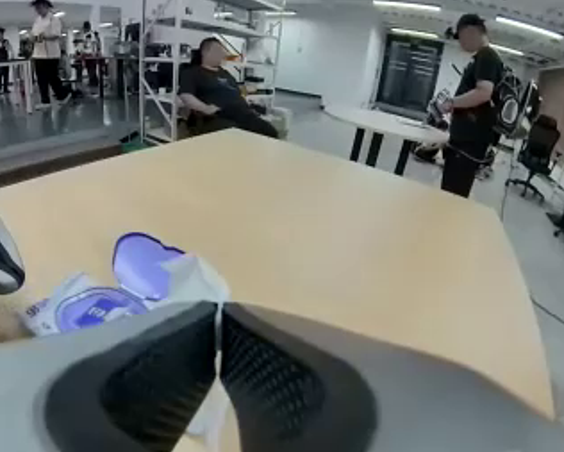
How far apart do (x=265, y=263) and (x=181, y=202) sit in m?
0.234

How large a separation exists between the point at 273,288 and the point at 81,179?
52.0cm

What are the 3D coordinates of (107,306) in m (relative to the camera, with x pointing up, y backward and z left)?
(-0.090, -0.240, 0.172)

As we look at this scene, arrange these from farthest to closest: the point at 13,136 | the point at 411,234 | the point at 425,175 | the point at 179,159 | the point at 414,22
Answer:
the point at 414,22 > the point at 425,175 > the point at 13,136 > the point at 179,159 > the point at 411,234

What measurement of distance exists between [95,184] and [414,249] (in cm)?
71.3

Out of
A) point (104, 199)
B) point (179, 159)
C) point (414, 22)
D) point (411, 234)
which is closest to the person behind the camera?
point (104, 199)

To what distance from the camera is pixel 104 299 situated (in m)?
0.246

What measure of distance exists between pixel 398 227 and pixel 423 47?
6869 millimetres

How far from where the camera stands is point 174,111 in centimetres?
237.7

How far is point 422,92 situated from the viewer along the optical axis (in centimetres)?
576.0

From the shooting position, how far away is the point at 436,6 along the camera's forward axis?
3.624 metres

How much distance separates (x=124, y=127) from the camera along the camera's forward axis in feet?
8.588

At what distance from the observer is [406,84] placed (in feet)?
19.022

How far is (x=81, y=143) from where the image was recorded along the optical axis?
217.5cm

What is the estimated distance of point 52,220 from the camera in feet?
1.284

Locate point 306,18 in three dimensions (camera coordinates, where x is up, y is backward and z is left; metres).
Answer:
(4.855, -5.338, -0.805)

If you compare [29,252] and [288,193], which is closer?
[29,252]

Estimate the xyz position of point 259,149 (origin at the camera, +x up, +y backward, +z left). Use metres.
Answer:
(0.267, -0.916, 0.073)

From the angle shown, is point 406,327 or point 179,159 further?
point 179,159

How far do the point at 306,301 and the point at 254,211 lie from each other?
0.236 m

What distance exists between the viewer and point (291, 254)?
0.473 meters

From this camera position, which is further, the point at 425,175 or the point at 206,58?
the point at 425,175

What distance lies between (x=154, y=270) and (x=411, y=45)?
7.291 metres
